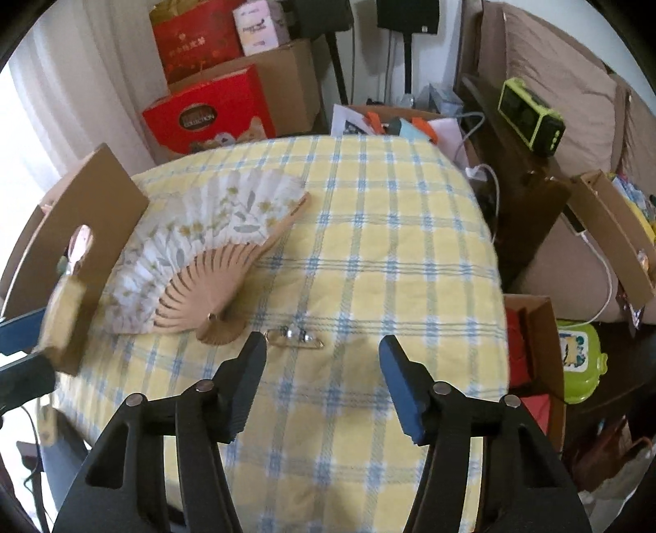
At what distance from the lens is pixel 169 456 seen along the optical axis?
11.9cm

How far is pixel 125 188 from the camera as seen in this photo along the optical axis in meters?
0.227

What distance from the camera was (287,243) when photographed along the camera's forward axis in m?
0.201

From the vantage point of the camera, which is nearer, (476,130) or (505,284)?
(505,284)

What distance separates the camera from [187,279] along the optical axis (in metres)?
0.186

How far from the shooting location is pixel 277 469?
4.55 inches

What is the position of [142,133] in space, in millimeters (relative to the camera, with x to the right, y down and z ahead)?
(-454, -350, 440)

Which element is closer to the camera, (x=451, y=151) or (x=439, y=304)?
(x=439, y=304)

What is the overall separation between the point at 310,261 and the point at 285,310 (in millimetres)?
43

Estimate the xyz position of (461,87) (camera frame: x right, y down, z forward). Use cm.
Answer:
(47.3, -62.9, 58.5)

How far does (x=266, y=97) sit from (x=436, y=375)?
2.246 ft

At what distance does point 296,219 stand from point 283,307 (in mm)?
81

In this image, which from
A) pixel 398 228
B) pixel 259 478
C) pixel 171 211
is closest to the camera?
pixel 259 478

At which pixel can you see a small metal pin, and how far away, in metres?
(295, 335), 0.160 metres

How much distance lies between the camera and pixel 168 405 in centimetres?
6.5

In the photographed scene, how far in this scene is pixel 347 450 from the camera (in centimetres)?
11.9

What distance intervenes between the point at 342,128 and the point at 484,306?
1.729 feet

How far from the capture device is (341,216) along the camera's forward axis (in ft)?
0.689
